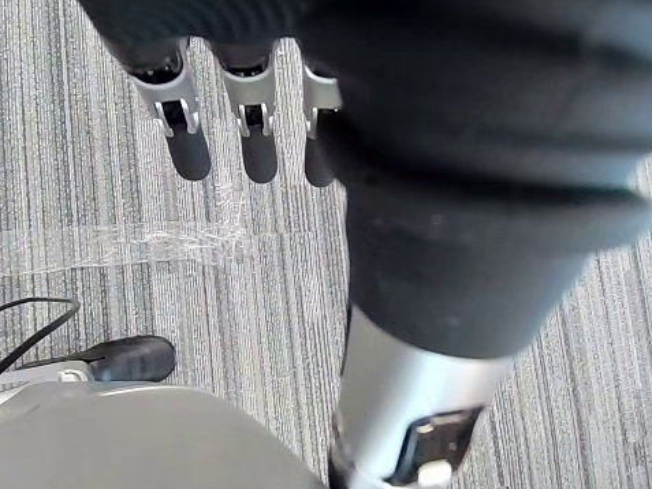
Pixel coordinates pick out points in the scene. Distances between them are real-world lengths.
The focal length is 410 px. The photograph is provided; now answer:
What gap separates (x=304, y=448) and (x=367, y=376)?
0.596 metres

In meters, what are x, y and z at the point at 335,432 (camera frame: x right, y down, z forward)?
(0.002, 0.040, 0.090)

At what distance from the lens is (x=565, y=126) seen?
4.6cm

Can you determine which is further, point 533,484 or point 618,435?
point 618,435

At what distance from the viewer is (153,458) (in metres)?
0.086

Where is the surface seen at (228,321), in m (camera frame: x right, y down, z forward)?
(-0.138, 0.110, 0.587)

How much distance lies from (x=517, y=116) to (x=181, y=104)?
0.406ft

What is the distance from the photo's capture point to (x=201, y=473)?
82mm

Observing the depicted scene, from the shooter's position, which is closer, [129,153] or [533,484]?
[129,153]

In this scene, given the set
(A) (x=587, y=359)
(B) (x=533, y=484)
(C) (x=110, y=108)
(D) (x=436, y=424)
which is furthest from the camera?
(A) (x=587, y=359)

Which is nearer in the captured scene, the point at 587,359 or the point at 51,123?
the point at 51,123

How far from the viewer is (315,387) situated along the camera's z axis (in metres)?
0.623

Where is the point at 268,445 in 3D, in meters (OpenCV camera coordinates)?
(-0.015, 0.051, 0.105)

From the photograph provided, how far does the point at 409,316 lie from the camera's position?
65 mm

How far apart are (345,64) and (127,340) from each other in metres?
0.565

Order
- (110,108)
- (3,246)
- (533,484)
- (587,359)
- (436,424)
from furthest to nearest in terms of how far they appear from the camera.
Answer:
(587,359), (533,484), (110,108), (3,246), (436,424)

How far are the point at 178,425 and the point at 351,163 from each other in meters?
0.078

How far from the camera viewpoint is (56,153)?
53.8 cm

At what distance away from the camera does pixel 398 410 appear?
0.077 meters

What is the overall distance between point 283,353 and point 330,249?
0.573 feet

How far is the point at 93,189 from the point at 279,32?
0.566 metres

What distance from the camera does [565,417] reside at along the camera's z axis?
810 mm

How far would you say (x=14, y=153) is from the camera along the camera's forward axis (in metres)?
0.521
